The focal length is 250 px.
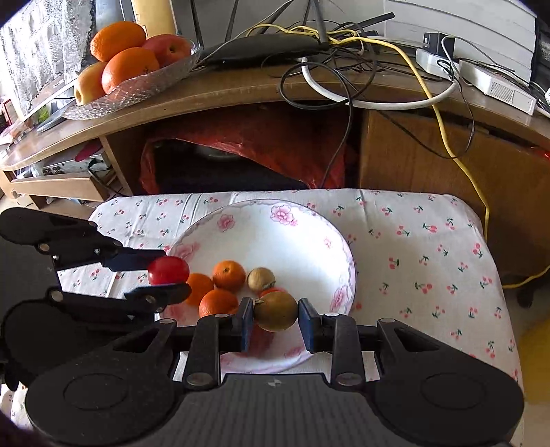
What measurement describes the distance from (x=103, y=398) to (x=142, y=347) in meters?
0.033

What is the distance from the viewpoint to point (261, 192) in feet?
1.036

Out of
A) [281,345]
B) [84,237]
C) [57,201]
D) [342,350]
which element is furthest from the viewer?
[57,201]

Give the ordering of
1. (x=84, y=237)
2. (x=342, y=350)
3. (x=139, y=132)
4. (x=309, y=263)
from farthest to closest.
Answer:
(x=139, y=132) > (x=309, y=263) > (x=84, y=237) > (x=342, y=350)

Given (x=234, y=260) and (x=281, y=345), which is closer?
(x=281, y=345)

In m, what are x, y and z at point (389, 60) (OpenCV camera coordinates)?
(0.189, -0.305, 0.313)

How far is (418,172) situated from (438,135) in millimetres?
58

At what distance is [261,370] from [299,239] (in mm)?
134

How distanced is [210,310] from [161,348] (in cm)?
12.9

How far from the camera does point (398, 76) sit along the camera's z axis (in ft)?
0.769

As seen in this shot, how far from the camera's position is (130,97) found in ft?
0.795

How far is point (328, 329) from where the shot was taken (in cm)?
9.6

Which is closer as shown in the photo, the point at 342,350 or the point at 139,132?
the point at 342,350

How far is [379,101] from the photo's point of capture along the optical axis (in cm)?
21.4

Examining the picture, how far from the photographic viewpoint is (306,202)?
289 millimetres

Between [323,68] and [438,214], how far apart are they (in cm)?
21.7

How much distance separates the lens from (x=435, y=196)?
10.56 inches

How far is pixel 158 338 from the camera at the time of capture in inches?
2.88

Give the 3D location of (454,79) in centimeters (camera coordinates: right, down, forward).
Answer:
(19.6, -18.0, 18.4)

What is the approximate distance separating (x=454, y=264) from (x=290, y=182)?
0.835 ft

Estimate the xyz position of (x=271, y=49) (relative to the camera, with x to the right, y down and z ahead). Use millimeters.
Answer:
(-7, -274, 286)

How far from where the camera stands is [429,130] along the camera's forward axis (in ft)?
0.715

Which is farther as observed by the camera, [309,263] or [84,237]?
[309,263]
